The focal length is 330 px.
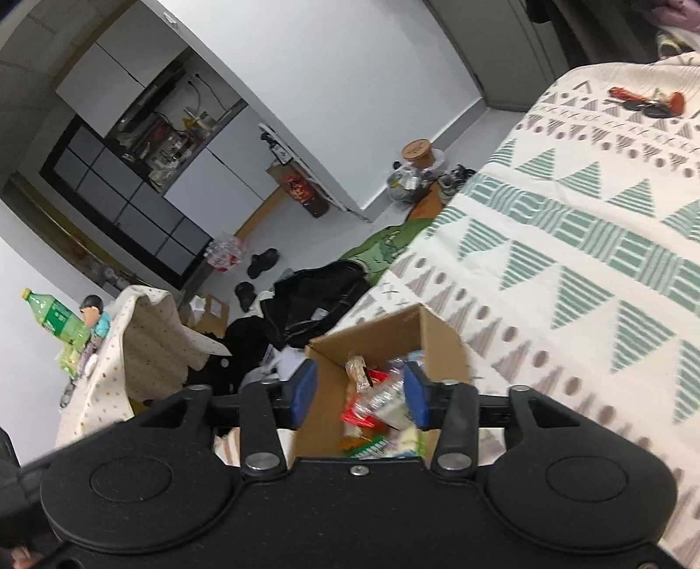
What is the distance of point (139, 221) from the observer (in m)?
2.355

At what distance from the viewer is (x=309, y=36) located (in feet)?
3.140

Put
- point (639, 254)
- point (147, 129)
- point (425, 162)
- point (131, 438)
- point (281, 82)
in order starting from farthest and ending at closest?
point (147, 129) > point (425, 162) > point (281, 82) > point (639, 254) > point (131, 438)

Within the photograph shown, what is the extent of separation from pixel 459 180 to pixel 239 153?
1695mm

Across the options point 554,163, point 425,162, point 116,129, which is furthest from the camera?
point 116,129

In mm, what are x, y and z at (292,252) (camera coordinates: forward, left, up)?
(1712, 357, 192)

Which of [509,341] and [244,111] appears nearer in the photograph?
[509,341]

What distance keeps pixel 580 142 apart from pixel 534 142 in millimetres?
79

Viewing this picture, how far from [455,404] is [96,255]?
3.133 m

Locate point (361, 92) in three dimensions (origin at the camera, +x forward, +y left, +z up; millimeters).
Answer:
(1150, -10, 790)

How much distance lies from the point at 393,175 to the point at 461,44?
2.510ft

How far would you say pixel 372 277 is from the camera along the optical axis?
1.180 meters

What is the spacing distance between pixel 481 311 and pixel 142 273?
3018 mm

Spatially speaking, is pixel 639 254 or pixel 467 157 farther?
pixel 467 157

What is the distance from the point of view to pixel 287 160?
145.4 centimetres

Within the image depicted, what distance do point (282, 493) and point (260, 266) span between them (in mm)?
1790

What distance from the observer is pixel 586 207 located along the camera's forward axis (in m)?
0.314

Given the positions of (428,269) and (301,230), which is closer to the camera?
(428,269)

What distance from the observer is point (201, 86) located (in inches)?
81.95

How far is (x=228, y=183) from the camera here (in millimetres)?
2147

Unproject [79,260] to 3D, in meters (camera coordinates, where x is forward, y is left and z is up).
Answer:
(2.027, 2.395, 0.241)

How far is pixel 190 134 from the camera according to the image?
6.640 ft

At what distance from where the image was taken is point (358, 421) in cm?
31.4
